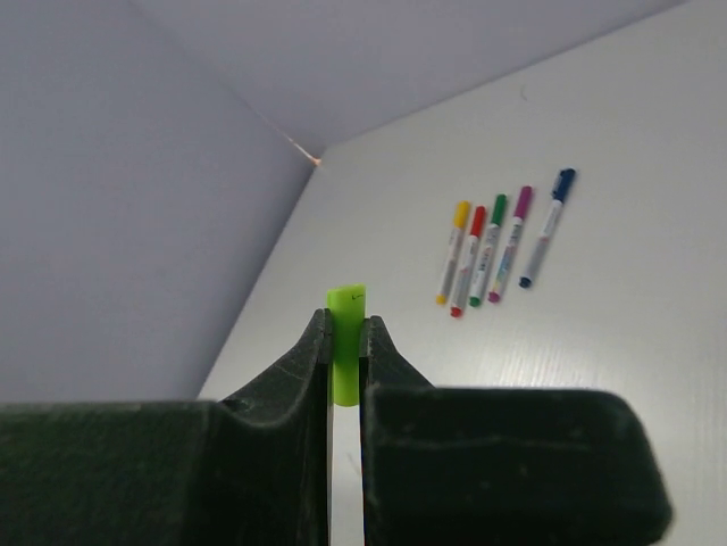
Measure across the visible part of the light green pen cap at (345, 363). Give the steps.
Physical size ≈ 3.9 cm
Edges: (345, 286), (345, 406)
Apparent size = 406 − 286 = 120 px
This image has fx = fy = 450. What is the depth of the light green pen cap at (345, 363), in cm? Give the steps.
Distance from the camera = focal length × physical size / apparent size = 450 × 3.9 / 120 = 14.6 cm
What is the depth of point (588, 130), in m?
0.486
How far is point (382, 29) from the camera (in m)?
0.660
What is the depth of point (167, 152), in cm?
80.0
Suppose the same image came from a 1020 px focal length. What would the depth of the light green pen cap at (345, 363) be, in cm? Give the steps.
Distance from the camera = focal length × physical size / apparent size = 1020 × 3.9 / 120 = 33.1 cm
